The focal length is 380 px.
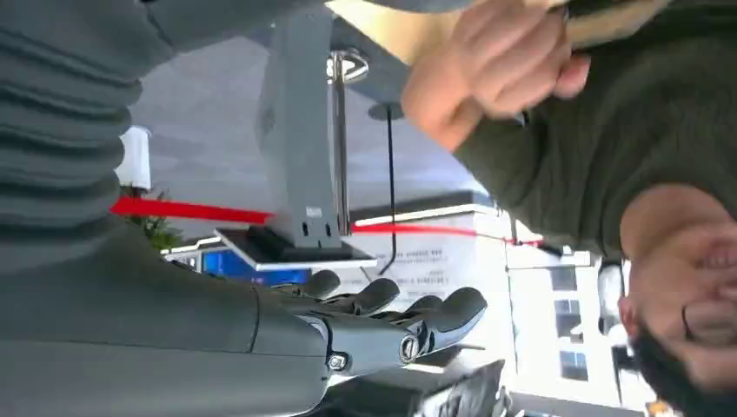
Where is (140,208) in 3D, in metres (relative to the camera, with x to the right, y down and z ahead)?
(-0.673, -0.006, 1.098)

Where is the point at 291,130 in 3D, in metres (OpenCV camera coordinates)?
(-0.270, -0.279, 1.308)

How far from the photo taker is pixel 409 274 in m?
5.81

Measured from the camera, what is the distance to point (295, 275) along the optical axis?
691.2 cm

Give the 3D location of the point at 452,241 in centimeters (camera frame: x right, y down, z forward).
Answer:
(121.4, 44.0, 550.4)

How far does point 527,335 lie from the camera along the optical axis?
228.97 inches

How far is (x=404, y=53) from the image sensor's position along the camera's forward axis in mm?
571

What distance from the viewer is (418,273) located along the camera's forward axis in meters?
5.74

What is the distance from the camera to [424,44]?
0.56 m

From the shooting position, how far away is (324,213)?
133.8 centimetres

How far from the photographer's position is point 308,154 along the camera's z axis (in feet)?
4.42

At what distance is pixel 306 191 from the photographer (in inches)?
51.16
